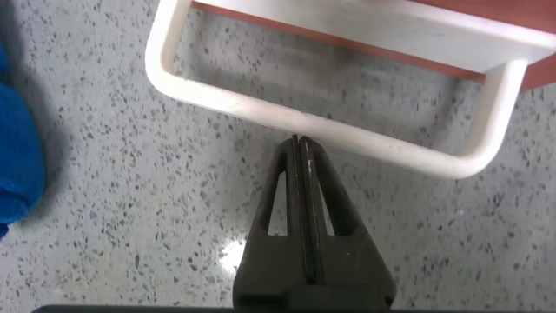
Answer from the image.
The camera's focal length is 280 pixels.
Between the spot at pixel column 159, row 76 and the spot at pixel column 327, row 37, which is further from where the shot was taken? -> The spot at pixel column 327, row 37
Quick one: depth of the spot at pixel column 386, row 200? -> 15.2 cm
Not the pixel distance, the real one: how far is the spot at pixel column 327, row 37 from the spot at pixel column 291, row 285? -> 13.1 cm
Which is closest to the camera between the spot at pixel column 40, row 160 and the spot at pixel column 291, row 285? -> The spot at pixel column 291, row 285
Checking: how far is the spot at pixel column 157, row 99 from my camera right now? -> 16.6 cm
